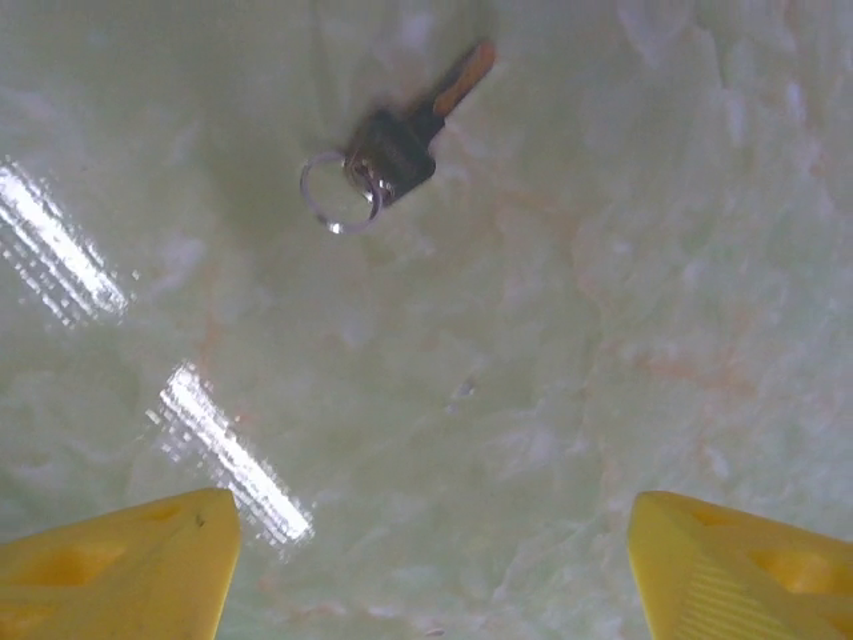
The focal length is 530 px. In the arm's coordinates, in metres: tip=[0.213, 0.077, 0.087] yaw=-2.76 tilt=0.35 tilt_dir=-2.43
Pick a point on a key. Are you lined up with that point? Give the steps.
Key: at (389, 156)
Spot straight below the gripper: (353, 323)
Offset right in the image ≈ 0.012 m
Offset up in the image ≈ 0.050 m
Image right, in the arm's axes = (cos(yaw), sin(yaw)) = (cos(-2.76), sin(-2.76)) = (-0.928, -0.372)
Image up, in the arm's axes = (-sin(yaw), cos(yaw)) = (0.372, -0.928)
Move = offset right · image right + offset up · image up = 0.012 · (-0.928, -0.372) + 0.050 · (0.372, -0.928) = (0.007, -0.051) m
Goal = tip + move = (0.213, 0.077) + (0.007, -0.051) = (0.220, 0.026) m
Length of the move = √(0.007² + (-0.051)²) = 0.051 m
Lined up (within 0.02 m)? 0.051 ≥ 0.02, so no
